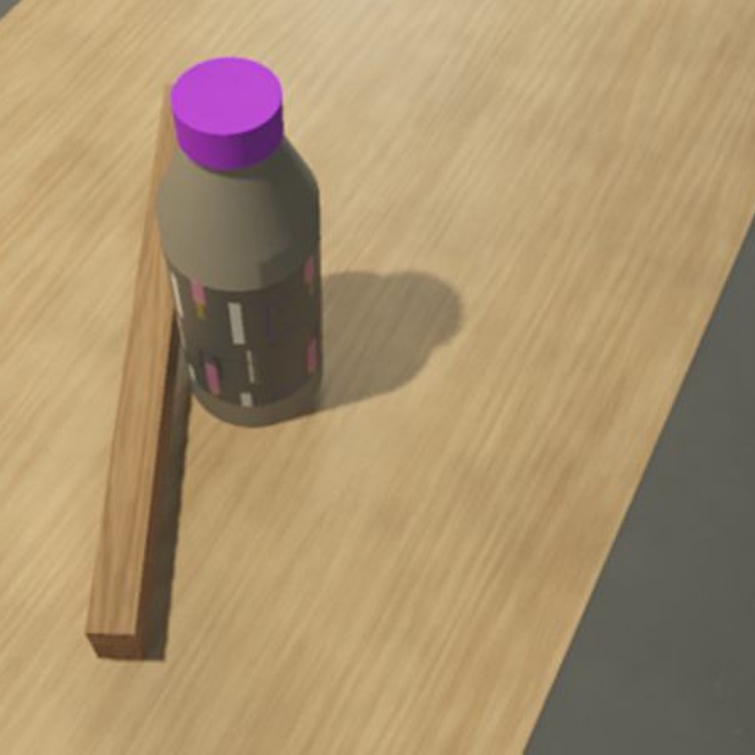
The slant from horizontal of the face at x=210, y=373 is 90 degrees.
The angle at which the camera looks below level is 57 degrees.
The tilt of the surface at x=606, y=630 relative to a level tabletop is 0 degrees.
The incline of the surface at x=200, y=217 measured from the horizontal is 66 degrees.
